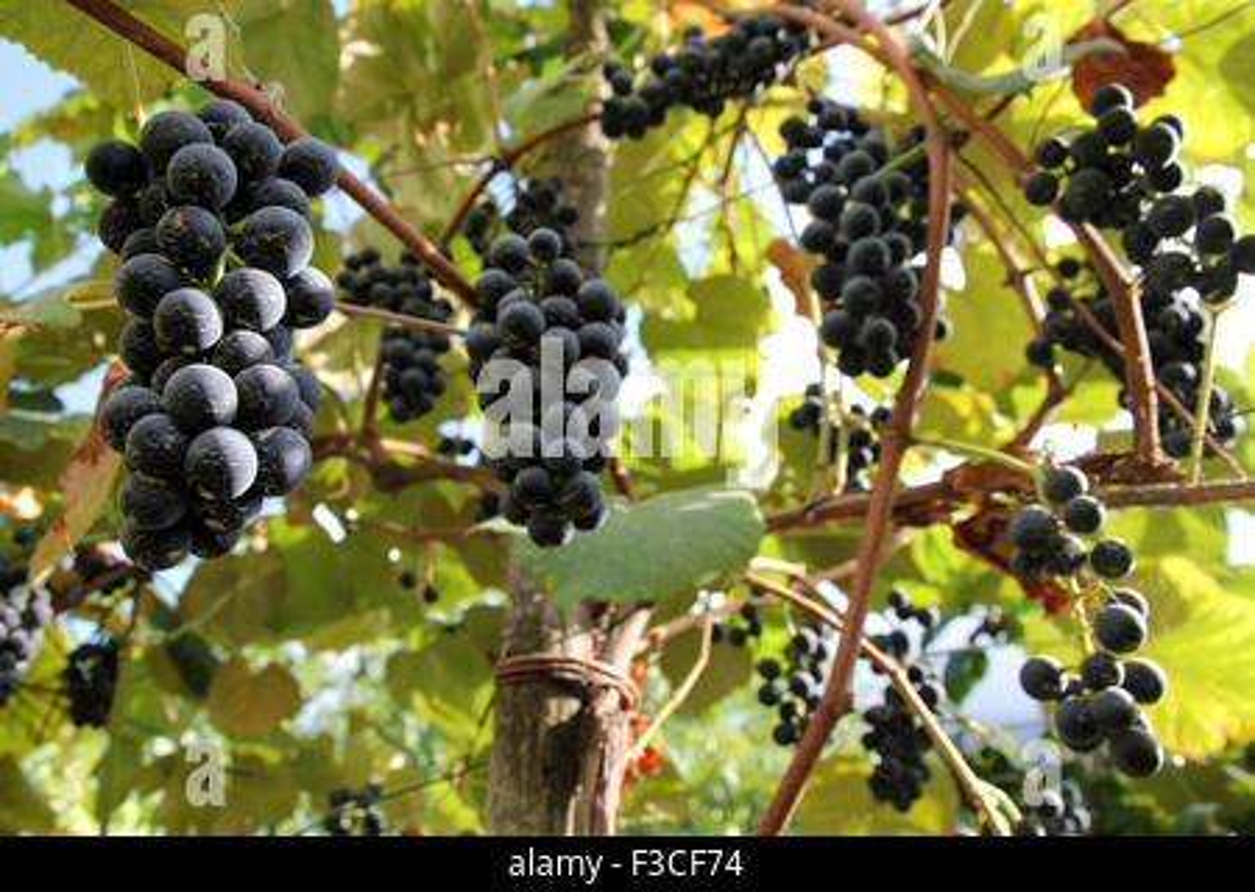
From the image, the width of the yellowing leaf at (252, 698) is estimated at 58 mm.
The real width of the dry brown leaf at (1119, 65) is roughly 40 mm.
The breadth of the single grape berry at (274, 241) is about 17 mm.
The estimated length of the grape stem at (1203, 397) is 67 mm.
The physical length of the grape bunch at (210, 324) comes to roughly 117 mm.
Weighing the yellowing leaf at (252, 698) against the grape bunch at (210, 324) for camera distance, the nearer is the grape bunch.
